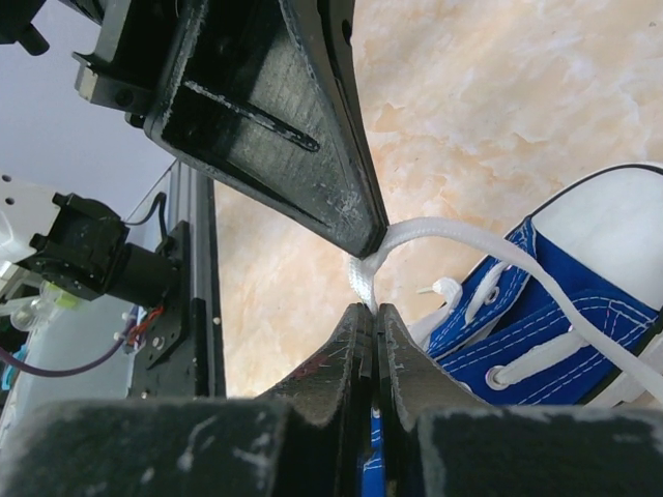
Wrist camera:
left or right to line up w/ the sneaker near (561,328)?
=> Right
